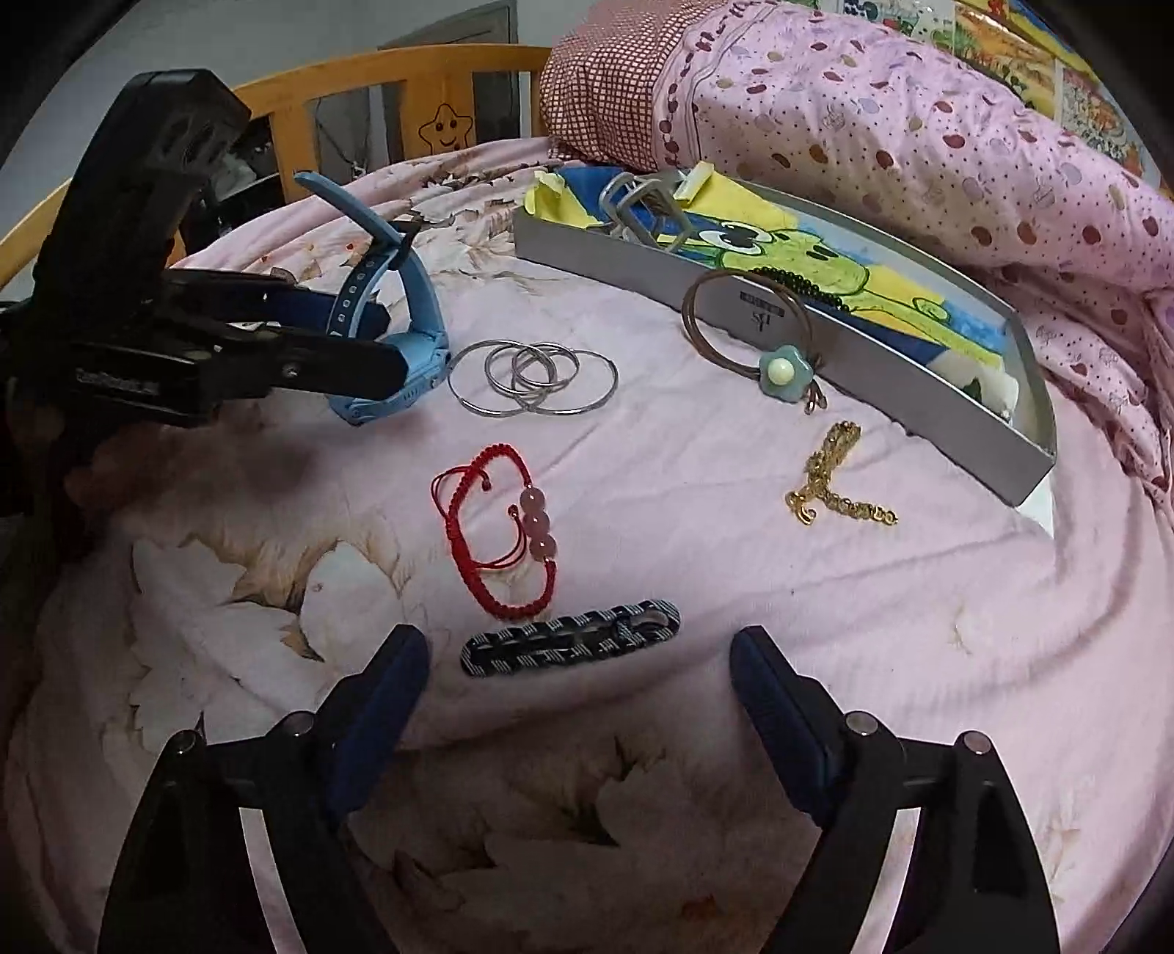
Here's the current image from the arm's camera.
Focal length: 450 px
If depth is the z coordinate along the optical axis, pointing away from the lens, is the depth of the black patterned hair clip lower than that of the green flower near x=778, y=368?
yes
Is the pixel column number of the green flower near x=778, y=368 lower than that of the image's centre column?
no
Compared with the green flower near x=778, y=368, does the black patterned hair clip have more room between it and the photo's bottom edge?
no
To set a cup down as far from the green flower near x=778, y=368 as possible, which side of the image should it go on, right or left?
left
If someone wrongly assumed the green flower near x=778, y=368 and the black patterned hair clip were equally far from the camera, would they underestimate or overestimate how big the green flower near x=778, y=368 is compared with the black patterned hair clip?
underestimate
